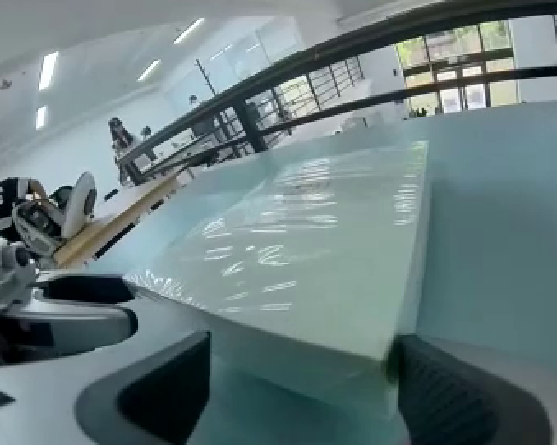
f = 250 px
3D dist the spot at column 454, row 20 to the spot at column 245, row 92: 31.4in.
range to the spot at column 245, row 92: 37.6in.
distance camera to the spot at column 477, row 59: 191.2in.
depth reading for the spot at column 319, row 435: 5.6in.
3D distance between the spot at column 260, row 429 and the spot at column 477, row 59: 343.2in.
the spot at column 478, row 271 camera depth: 7.2in.
